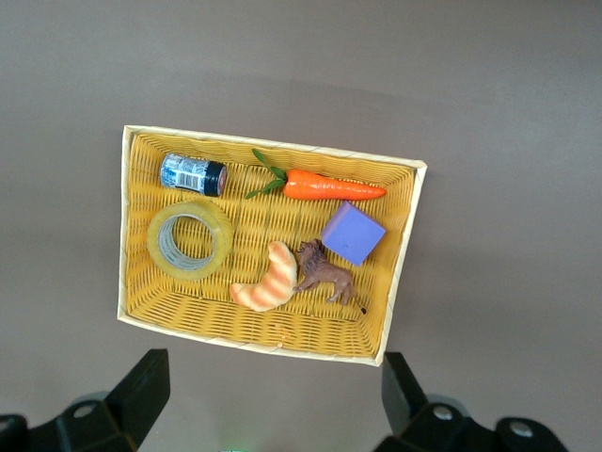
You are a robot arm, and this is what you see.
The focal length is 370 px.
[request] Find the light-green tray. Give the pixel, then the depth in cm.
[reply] No light-green tray visible
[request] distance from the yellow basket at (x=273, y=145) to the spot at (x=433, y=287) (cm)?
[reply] 32.3 cm
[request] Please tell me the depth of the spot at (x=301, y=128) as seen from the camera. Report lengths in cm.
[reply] 51.6 cm
